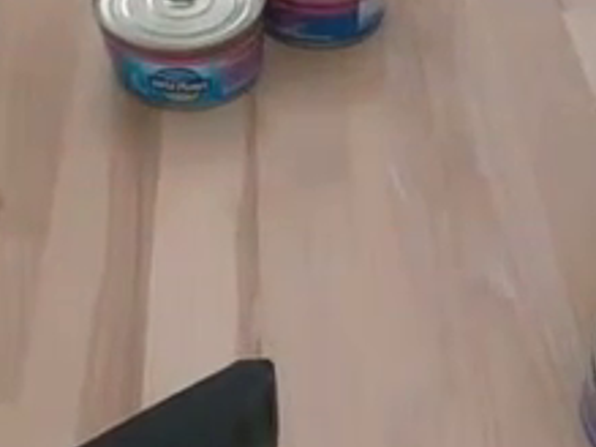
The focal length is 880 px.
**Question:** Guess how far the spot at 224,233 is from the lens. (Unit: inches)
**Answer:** 16.8 inches.

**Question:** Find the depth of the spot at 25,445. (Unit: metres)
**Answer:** 0.359 metres.

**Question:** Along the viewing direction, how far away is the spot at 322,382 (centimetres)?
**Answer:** 37.1 centimetres.

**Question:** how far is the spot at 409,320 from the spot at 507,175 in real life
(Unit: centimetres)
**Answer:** 10.6 centimetres.

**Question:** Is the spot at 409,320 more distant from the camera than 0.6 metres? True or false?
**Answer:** False.

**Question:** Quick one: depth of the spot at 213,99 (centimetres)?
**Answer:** 48.1 centimetres.

